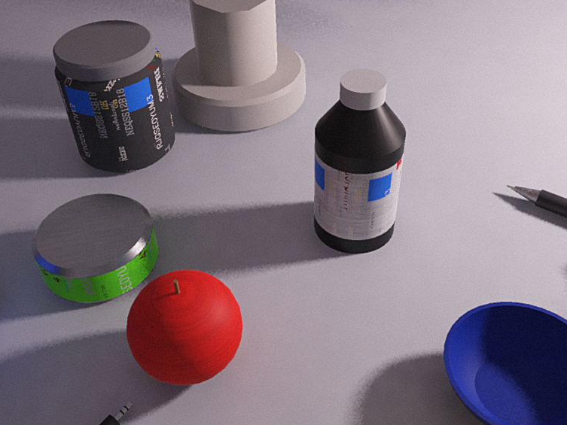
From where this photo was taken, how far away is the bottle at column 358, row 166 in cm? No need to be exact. 41
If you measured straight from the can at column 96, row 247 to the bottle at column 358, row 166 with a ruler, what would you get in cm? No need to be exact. 19
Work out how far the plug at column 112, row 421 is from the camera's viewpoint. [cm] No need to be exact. 36
